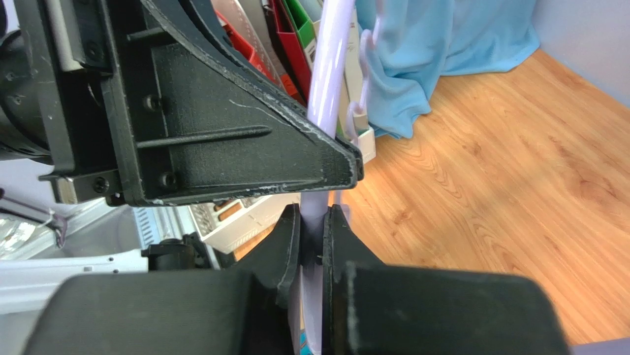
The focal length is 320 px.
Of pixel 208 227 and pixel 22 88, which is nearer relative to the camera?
pixel 22 88

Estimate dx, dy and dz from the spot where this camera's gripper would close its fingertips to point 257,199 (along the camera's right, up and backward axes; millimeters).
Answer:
(-91, -23, -400)

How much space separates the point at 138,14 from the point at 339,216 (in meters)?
0.10

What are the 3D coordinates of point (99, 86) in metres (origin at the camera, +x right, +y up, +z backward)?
(-0.078, 0.033, -0.116)

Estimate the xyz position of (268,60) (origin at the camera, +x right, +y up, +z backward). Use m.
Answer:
(-0.046, 0.127, -0.349)

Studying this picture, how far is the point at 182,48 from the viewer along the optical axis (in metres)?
0.12

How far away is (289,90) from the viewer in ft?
1.28

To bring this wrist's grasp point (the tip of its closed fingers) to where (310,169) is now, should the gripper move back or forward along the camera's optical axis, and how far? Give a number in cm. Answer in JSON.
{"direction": "back", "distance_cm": 3.5}

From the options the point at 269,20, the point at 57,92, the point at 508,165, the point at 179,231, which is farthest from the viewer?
the point at 179,231

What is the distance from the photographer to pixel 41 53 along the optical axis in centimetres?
10.2

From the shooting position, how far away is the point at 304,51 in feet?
1.09

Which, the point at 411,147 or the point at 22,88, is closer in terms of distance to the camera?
the point at 22,88

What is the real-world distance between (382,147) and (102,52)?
1.747 feet

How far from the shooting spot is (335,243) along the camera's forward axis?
0.10m

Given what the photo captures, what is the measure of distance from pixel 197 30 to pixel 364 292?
111 millimetres

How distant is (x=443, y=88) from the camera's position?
0.63m

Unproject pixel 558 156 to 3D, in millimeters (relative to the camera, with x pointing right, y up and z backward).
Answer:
(409, 33, -519)

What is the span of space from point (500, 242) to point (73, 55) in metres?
0.55

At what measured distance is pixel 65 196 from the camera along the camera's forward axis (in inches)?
4.10

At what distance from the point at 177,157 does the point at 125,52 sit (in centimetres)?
4.1

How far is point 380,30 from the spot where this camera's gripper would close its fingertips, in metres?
0.38

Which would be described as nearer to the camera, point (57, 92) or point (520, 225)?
point (57, 92)

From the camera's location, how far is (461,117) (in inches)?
23.19

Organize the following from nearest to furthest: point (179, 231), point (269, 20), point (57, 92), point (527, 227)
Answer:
point (57, 92), point (269, 20), point (527, 227), point (179, 231)

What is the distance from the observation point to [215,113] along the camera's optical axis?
118mm

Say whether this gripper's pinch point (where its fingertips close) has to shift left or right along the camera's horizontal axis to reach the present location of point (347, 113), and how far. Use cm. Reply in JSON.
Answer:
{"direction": "right", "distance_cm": 5.5}
